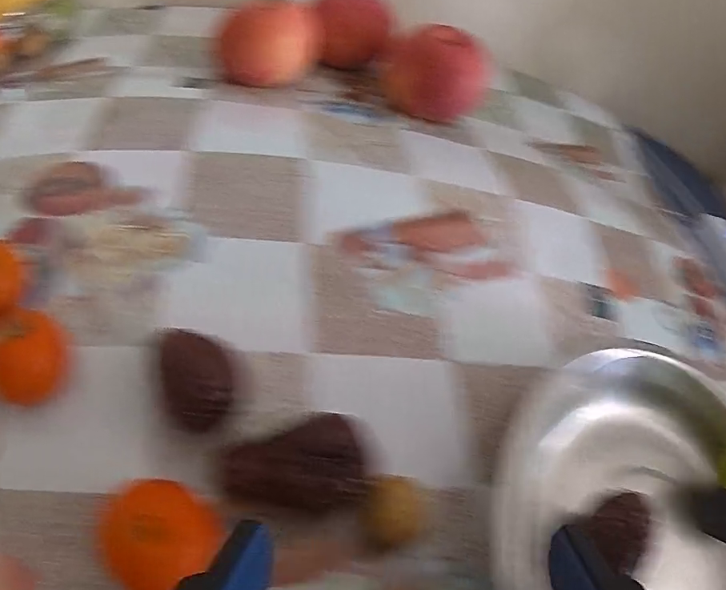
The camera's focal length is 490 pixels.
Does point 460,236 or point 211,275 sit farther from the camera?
point 460,236
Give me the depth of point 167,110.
281 mm
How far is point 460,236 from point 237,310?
135 mm
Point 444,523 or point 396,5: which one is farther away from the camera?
point 396,5
